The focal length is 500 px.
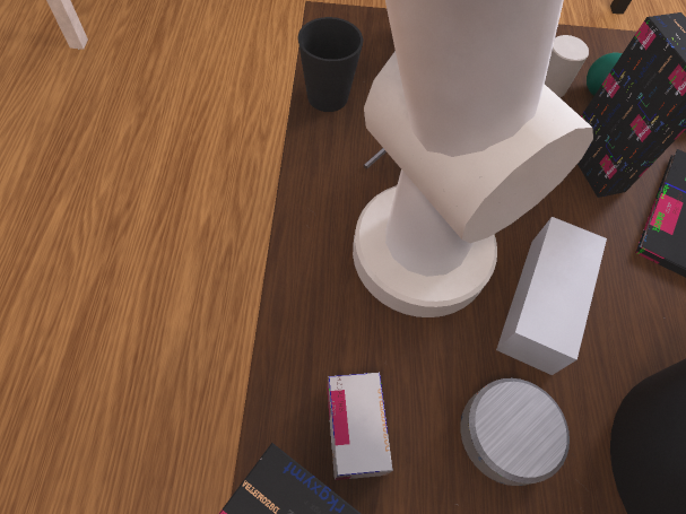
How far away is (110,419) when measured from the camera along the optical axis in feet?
3.529

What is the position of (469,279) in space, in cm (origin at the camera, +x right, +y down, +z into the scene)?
(12.2, 2.2, 48.5)

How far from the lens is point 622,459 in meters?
0.432

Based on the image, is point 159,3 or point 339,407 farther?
point 159,3

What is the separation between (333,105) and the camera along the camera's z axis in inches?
24.14

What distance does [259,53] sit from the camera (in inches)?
64.38

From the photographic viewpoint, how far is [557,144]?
30.8 cm

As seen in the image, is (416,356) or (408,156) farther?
(416,356)

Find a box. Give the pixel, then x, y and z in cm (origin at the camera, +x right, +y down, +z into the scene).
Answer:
[358,426], at (1.3, 13.7, 40.9)

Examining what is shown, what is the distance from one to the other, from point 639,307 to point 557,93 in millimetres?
292

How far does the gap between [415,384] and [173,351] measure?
829 millimetres

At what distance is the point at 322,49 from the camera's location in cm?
60.4

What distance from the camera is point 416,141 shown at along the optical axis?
0.341 m

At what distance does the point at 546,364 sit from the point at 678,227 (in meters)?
0.241

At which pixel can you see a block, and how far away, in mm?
(553, 297), 465 mm

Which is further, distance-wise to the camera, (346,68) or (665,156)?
(665,156)

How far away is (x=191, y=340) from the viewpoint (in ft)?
3.836

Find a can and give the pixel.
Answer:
(514,433)

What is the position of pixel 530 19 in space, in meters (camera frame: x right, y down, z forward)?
(0.079, -0.100, 0.213)

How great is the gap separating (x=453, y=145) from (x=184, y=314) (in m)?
1.017

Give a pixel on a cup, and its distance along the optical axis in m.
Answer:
[324, 72], 0.559 m
